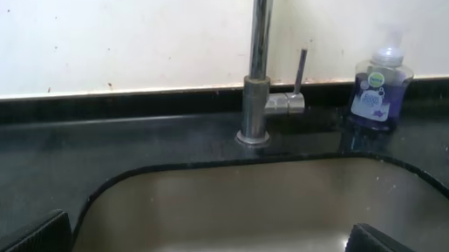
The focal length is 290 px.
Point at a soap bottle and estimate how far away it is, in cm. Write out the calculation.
Pixel: (383, 77)
Opposite edges: (365, 127), (398, 30)
Size in the image = sqrt((398 - 365)^2 + (127 - 30)^2) = 102 px
Physical size ≈ 15.9 cm
Distance from the camera = focal length * physical size / size in the image = 290 * 15.9 / 102 = 45.2 cm
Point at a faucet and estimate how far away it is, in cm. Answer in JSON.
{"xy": [263, 104], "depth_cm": 41.2}
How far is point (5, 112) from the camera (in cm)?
47.1
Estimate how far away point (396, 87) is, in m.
0.446
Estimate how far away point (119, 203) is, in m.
0.377
